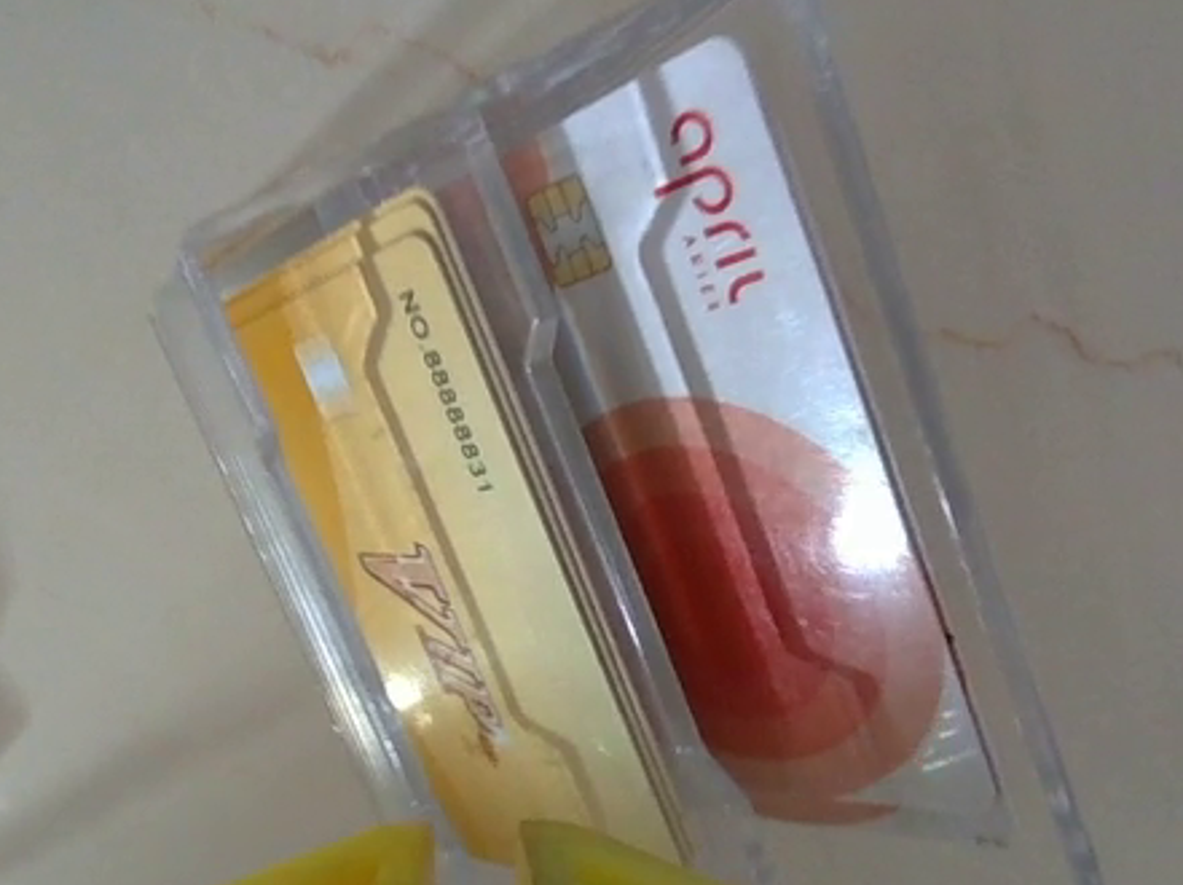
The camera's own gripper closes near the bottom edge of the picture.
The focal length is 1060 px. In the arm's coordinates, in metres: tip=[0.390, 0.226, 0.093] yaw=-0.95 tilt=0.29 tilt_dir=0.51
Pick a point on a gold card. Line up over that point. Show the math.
Gold card: at (417, 553)
Going straight down, the gripper lands at: (464, 711)
Gap right in the image ≈ -0.007 m
Gap up in the image ≈ 0.020 m
Image right, in the arm's axes = (cos(yaw), sin(yaw)) = (cos(-0.95), sin(-0.95)) = (0.582, -0.813)
Image up, in the arm's axes = (-sin(yaw), cos(yaw)) = (0.813, 0.582)
Move = gap right * image right + gap up * image up = -0.007 * (0.582, -0.813) + 0.020 * (0.813, 0.582) = (0.012, 0.017) m
Goal = tip + move = (0.390, 0.226) + (0.012, 0.017) = (0.402, 0.243) m
Length of the move = sqrt(0.012^2 + 0.017^2) = 0.021 m
Lined up already (within 0.02 m)? 0.021 >= 0.02, so no
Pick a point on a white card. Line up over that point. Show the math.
White card: at (763, 476)
Going straight down, the gripper lands at: (464, 711)
Gap right in the image ≈ 0.030 m
Gap up in the image ≈ 0.032 m
Image right, in the arm's axes = (cos(yaw), sin(yaw)) = (cos(-0.95), sin(-0.95)) = (0.582, -0.813)
Image up, in the arm's axes = (-sin(yaw), cos(yaw)) = (0.813, 0.582)
Move = gap right * image right + gap up * image up = 0.030 * (0.582, -0.813) + 0.032 * (0.813, 0.582) = (0.043, -0.006) m
Goal = tip + move = (0.390, 0.226) + (0.043, -0.006) = (0.433, 0.220) m
Length of the move = sqrt(0.043^2 + (-0.006)^2) = 0.043 m
Lined up already (within 0.02 m)? 0.043 >= 0.02, so no
